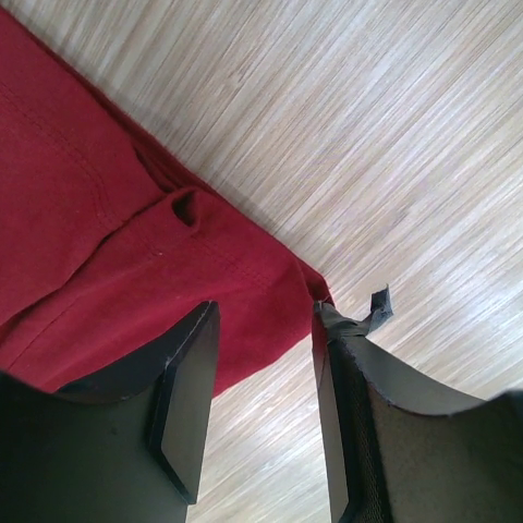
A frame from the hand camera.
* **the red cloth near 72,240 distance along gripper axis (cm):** 4
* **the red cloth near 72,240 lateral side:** left
